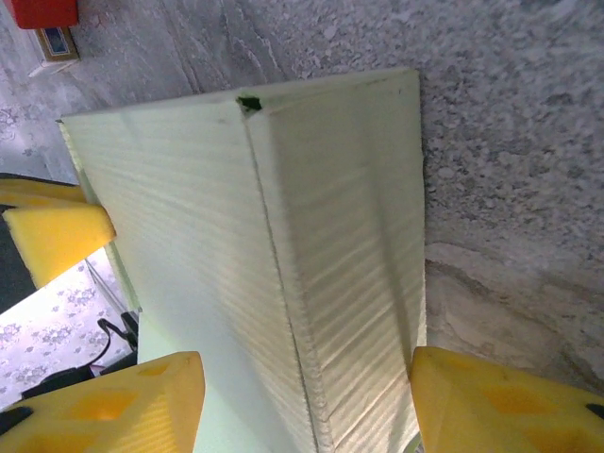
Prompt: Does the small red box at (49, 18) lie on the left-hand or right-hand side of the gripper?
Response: left

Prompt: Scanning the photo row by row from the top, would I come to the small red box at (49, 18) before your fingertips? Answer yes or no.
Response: Yes

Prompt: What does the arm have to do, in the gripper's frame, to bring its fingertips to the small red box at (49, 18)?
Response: Left by 13.7 cm / up by 9.0 cm / forward by 15.7 cm

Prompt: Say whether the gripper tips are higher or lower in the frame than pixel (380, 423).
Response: Higher

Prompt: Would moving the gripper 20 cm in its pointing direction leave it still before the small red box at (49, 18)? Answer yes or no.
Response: No

